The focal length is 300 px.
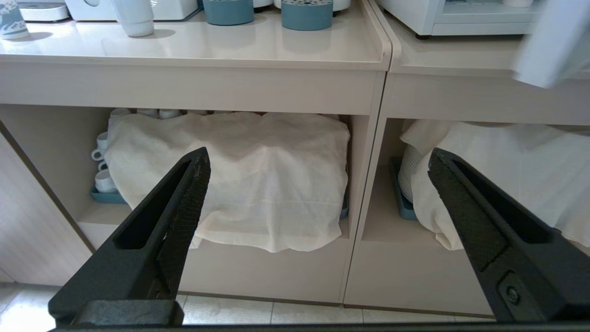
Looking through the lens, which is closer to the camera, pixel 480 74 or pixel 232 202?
pixel 480 74

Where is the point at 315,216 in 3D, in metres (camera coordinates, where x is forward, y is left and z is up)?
(0.844, -0.060, -0.136)

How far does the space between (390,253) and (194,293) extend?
0.723 m

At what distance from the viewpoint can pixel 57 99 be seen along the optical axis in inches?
24.18

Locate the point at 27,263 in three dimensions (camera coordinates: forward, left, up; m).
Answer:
(1.064, 0.953, -0.338)

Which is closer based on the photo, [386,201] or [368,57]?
[368,57]

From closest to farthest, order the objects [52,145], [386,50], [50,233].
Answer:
[386,50] < [52,145] < [50,233]

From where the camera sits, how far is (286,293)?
1.047m

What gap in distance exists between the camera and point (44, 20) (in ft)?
2.421

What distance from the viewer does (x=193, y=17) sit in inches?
30.42

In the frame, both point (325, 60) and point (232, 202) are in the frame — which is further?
point (232, 202)

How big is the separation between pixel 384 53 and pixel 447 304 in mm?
905

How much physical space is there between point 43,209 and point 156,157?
0.349 meters

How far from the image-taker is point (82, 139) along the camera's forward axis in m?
0.886

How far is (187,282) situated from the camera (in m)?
1.047

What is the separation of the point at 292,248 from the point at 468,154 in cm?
51.5

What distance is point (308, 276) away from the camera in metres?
0.965

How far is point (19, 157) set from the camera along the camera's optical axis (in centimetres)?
71.9

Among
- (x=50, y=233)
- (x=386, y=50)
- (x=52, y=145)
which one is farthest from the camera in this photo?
(x=50, y=233)

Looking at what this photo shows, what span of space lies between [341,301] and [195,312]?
0.528m

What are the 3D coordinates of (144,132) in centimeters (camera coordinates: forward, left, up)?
(88.5, 44.5, 10.8)

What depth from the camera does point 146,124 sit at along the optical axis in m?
0.909

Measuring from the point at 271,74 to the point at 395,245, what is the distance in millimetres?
574
